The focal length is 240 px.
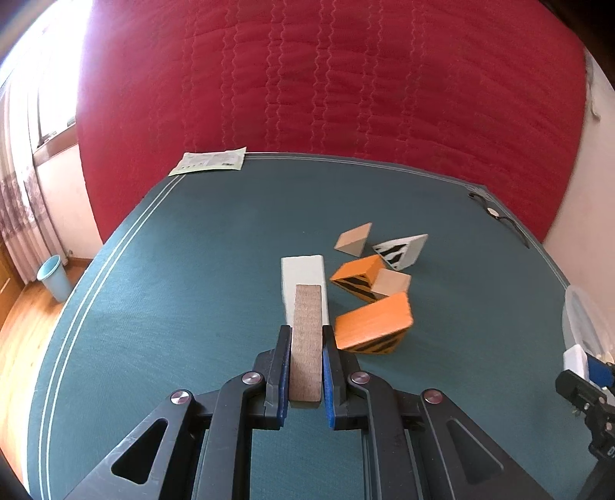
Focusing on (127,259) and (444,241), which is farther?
(444,241)

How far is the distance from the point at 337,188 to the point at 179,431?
0.36m

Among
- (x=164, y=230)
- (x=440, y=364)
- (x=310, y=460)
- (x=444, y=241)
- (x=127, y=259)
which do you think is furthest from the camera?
(x=444, y=241)

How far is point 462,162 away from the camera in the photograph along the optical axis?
477 mm

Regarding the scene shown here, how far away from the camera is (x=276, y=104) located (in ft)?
1.35

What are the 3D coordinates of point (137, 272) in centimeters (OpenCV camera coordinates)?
(-17.9, 0.2, 20.3)

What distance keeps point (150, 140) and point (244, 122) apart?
256 mm

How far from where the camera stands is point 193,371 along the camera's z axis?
14.3cm

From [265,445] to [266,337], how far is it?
0.08 meters

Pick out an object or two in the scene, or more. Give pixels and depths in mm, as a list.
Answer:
- paper (209,162): 399 mm
- flat brown wooden block (306,339): 102 mm
- white slab (303,271): 171 mm
- tan wedge (355,240): 229 mm

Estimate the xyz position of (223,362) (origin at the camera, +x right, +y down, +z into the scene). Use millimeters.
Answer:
(-60, 64, 151)

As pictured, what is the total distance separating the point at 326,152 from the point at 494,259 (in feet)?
1.32

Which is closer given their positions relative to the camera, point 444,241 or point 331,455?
point 331,455

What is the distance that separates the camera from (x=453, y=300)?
208 mm

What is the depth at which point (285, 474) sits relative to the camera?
10.1 centimetres

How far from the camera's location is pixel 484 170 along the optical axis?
48.1cm

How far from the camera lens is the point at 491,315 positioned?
0.635ft

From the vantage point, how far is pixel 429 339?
0.575 feet
